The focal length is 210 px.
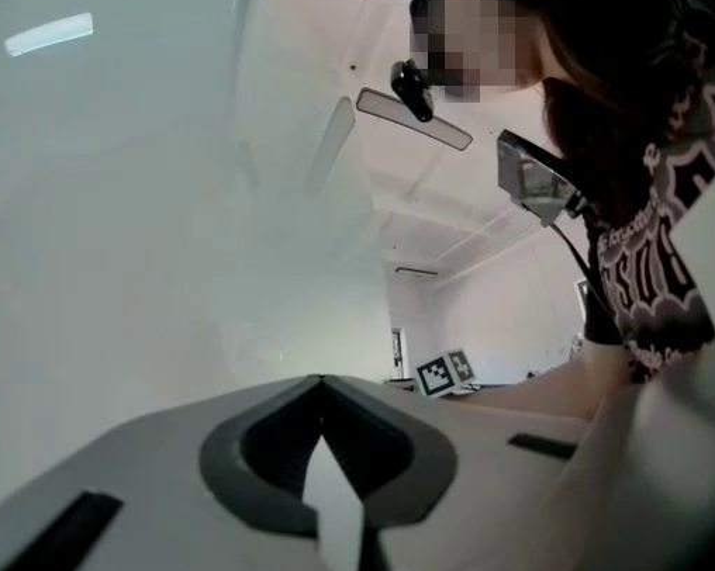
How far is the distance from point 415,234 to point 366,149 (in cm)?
219.7

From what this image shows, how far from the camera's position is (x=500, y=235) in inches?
165.99

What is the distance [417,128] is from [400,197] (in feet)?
5.965

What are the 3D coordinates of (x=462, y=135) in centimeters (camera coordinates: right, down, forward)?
(99.4, -133.0, 160.4)

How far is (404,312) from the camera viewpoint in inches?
224.33

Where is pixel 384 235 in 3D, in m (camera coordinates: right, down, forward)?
(0.567, -1.007, 4.240)

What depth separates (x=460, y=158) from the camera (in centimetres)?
265.4

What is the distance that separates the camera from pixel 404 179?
3.021 meters

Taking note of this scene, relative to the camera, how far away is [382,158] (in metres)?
2.636

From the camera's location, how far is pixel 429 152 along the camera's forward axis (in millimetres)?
2575

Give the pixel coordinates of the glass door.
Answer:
(87,263)

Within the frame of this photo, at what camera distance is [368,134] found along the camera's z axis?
2.269 m

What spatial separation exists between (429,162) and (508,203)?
2.073 m

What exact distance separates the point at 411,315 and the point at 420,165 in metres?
3.966

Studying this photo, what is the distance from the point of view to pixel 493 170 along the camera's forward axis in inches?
112.62
